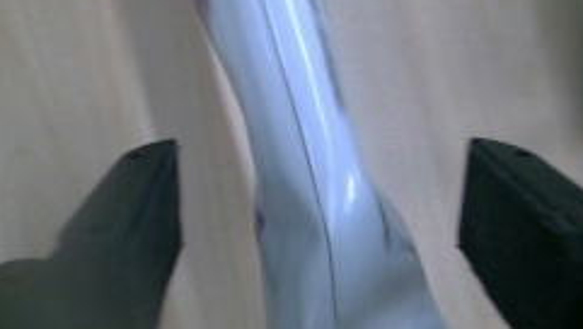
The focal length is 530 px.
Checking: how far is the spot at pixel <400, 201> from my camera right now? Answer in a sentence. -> The camera is separated from the spot at pixel <400, 201> by 0.173 metres.
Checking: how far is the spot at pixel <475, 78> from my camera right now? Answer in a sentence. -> The camera is separated from the spot at pixel <475, 78> by 0.177 metres.
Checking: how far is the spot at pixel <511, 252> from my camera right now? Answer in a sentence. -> The camera is separated from the spot at pixel <511, 252> by 0.083 metres.
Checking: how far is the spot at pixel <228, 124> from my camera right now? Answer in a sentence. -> The camera is separated from the spot at pixel <228, 124> by 0.165 metres.
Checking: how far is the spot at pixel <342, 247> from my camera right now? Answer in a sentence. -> The camera is separated from the spot at pixel <342, 247> by 0.112 metres.
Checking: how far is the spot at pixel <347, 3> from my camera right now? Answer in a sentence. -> The camera is separated from the spot at pixel <347, 3> by 0.171 metres.
